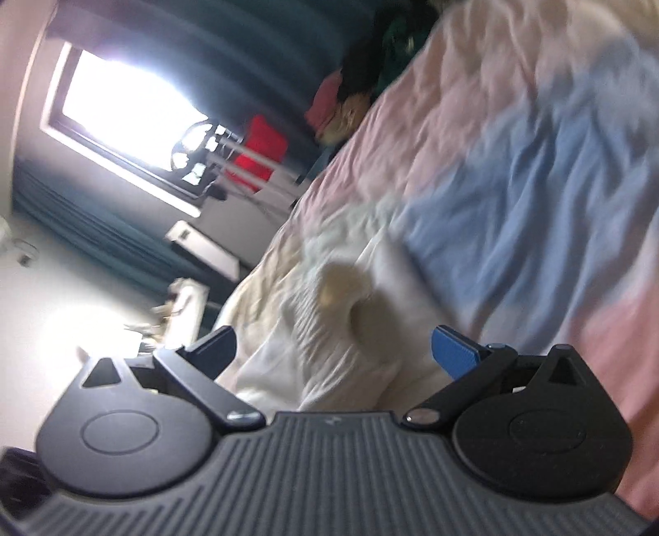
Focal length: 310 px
What depth would a depth sensor at the camera report for point column 165, row 156? Round it.
63 in
which one is more distant point column 360, row 108 or point column 432, row 266
point column 360, row 108
Along the viewing direction, how far away is point column 266, row 211? Round it.
49 in
What's the distance to point column 387, row 308 from the camera position? Round it.
10 in
What's the range from the camera to point column 468, row 306? Round it.
9 in
Give me the depth of point column 531, row 95. Round it.
10 in
Point column 360, row 108 to point column 531, row 95, how far? Round it.
35 in
